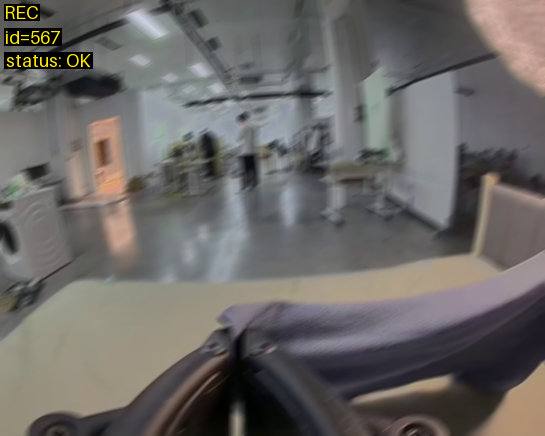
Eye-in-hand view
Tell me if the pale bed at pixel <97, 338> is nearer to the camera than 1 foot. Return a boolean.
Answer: False
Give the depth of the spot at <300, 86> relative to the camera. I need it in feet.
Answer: 21.7 feet.
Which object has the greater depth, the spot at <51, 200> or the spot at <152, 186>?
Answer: The spot at <152, 186>.
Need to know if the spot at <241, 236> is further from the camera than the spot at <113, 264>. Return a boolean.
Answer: True
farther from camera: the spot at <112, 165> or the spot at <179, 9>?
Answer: The spot at <112, 165>.
